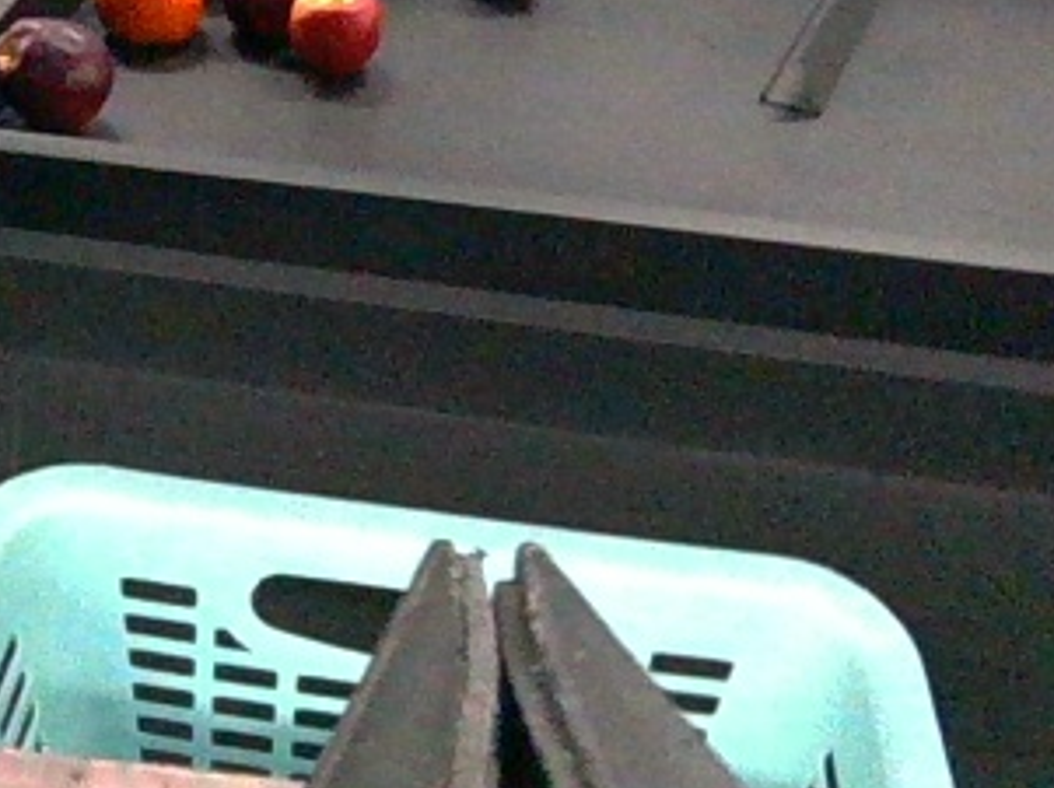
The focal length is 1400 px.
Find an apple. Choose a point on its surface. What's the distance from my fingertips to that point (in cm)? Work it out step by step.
Where the fingertips would meet: pixel (478, 583), depth ~ 10.2 cm
Apple: pixel (337, 22), depth ~ 107.6 cm
Ahead = object depth - fingertip depth = 107.6 - 10.2 = 97.4 cm
Right of the fingertips ~ -2.3 cm
Down from the fingertips ~ -22.6 cm
Straight-line distance = sqrt(ahead**2 + right**2 + down**2) = sqrt(97.4**2 + (-2.3)**2 + (-22.6)**2) = 100.0 cm
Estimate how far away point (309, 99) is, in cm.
106.0
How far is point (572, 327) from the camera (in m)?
0.721
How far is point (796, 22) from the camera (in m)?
1.232
